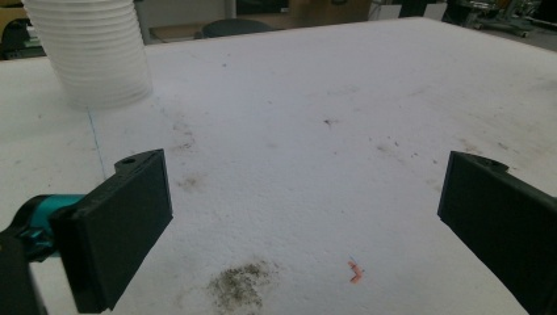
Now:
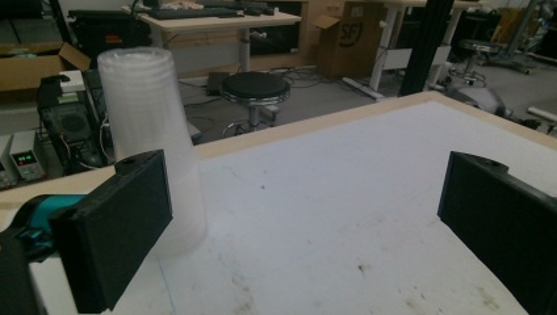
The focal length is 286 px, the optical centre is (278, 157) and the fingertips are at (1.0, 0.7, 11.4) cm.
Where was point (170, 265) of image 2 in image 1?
[101, 115]
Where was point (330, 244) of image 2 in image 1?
[294, 105]
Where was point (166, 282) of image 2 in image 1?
[93, 127]
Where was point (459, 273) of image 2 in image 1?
[439, 129]
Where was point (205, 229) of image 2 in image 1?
[150, 90]
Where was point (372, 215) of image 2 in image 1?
[346, 87]
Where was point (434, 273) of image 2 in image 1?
[411, 128]
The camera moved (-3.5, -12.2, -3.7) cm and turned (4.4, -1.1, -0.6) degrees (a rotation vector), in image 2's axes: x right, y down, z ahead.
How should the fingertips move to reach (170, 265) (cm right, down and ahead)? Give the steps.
In image 1: (101, 115)
Lens distortion: small
Corrected for the turn = (101, 115) rotated by (-4.4, 1.1, 0.6) degrees = (110, 136)
Shift in y = 136 - 265 = -129 px
Pixels from centre = 136 - 157 = -21 px
Depth = (focal length * move down - pixels from centre * move ahead) / shift = (286 * (-12.2) - (-21) * (-3.7)) / (-129) = (-3489.2 - 77.7) / (-129) = -3566.9 / (-129) = 27.7 cm
Right of the camera: about -10.6 cm
Down from the camera: about 10.6 cm
Offset = (right, down, depth) - fingertips = (-10.6, 10.6, 27.7) - (1.0, 0.7, 11.4) = (-11.6, 9.9, 16.3) cm
If I closed now, would that point be between the fingertips? no
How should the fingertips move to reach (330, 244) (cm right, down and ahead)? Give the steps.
In image 1: (294, 105)
Lens distortion: small
Corrected for the turn = (294, 105) rotated by (-4.4, 1.1, 0.6) degrees = (300, 128)
Shift in y = 128 - 244 = -116 px
Pixels from centre = 128 - 157 = -29 px
Depth = (focal length * move down - pixels from centre * move ahead) / shift = (286 * (-12.2) - (-29) * (-3.7)) / (-116) = (-3489.2 - 107.3) / (-116) = -3596.5 / (-116) = 31.0 cm
Right of the camera = (x - centre x) * depth / focal length = (330 - 278) * 31.0 / 286 = 5.6 cm
Down from the camera = (y - centre y) * depth / focal length = (244 - 157) * 31.0 / 286 = 9.4 cm
Offset = (right, down, depth) - fingertips = (5.6, 9.4, 31.0) - (1.0, 0.7, 11.4) = (4.6, 8.7, 19.6) cm
If I closed now, would that point be between the fingertips? no
